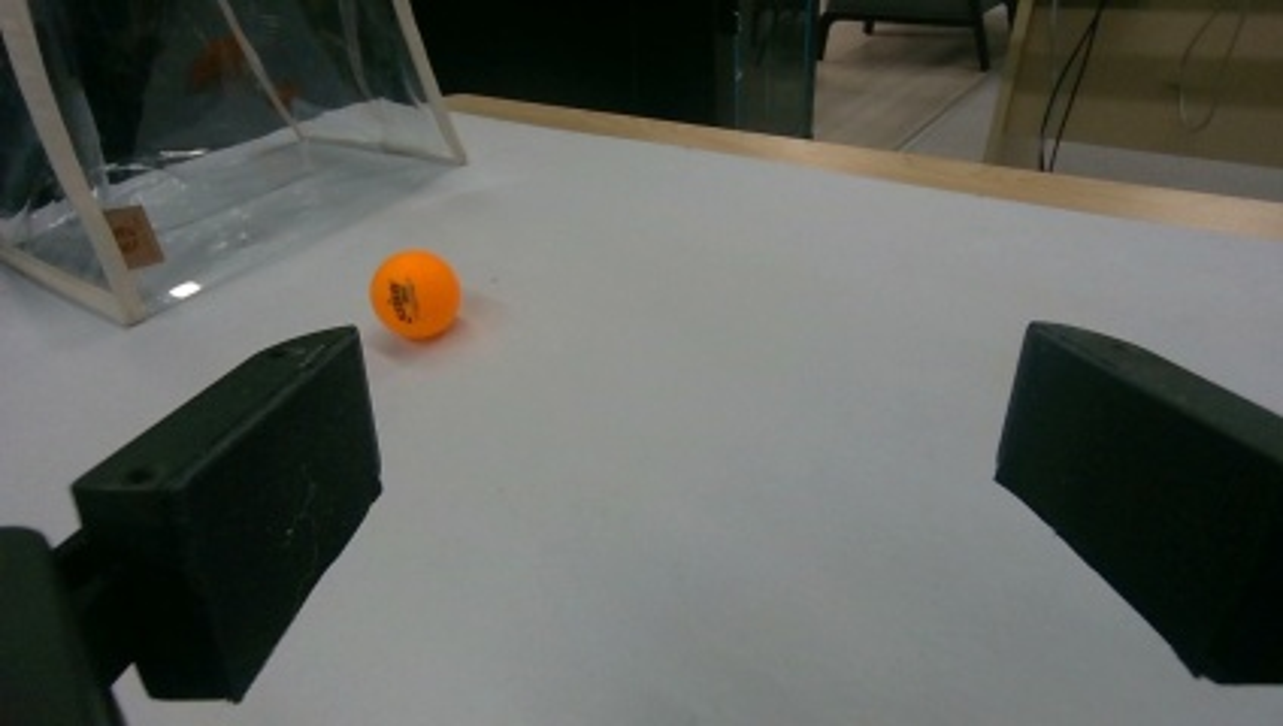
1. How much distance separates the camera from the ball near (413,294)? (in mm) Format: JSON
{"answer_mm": 288}
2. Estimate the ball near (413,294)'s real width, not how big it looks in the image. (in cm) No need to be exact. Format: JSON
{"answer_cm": 4}
